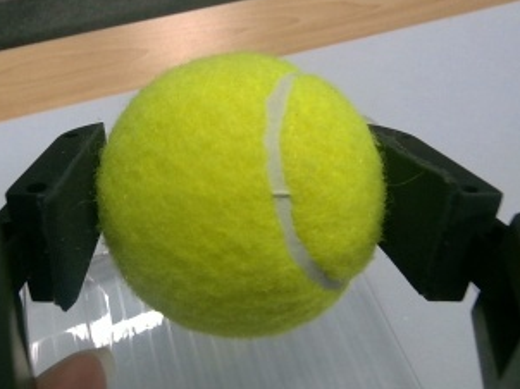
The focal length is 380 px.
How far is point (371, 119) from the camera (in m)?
0.263
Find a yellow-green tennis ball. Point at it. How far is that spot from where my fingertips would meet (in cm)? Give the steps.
Where the fingertips would meet: pixel (224, 166), depth ≈ 10.8 cm
Yellow-green tennis ball: pixel (241, 191), depth ≈ 7.4 cm
Forward = object depth − fingertip depth = 7.4 − 10.8 = -3.4 cm
Right of the fingertips ≈ 0.2 cm
Down from the fingertips ≈ 0.6 cm
Straight-line distance = √(forward² + right² + down²) = √((-3.4)² + 0.2² + 0.6²) = 3.5 cm
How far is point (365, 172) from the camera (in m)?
0.083
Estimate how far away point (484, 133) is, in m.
0.259
